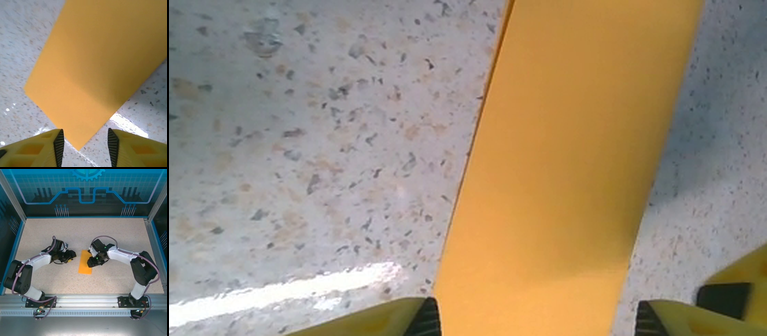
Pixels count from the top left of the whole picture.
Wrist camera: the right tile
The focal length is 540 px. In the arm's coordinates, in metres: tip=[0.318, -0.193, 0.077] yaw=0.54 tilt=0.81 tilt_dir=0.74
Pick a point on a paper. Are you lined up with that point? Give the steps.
Paper: at (585, 101)
Spot straight below the gripper: (352, 202)
Error right in the image ~ 0.092 m
Error up in the image ~ 0.009 m
Image right, in the arm's axes = (cos(yaw), sin(yaw)) = (cos(0.54), sin(0.54)) = (0.858, 0.514)
Image up, in the arm's axes = (-sin(yaw), cos(yaw)) = (-0.514, 0.858)
Move = error right * image right + error up * image up = 0.092 * (0.858, 0.514) + 0.009 * (-0.514, 0.858) = (0.074, 0.055) m
New position = tip + move = (0.318, -0.193) + (0.074, 0.055) = (0.392, -0.138) m
Distance to move = sqrt(0.074**2 + 0.055**2) = 0.092 m
Lined up (within 0.02 m)? 0.092 >= 0.02, so no
